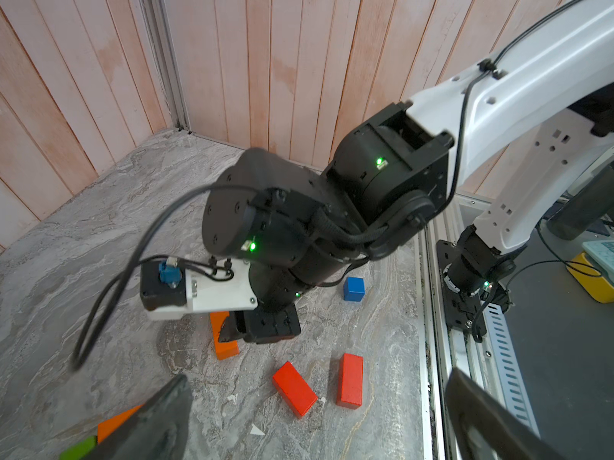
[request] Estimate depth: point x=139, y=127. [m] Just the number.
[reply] 0.654
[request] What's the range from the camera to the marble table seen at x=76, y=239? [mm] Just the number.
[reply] 469
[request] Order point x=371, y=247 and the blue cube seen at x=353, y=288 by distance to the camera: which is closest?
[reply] point x=371, y=247
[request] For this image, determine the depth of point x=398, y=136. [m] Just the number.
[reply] 0.190
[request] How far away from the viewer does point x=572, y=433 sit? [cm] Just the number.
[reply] 35.8
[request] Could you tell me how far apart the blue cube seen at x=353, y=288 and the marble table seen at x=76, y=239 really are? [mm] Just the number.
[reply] 490
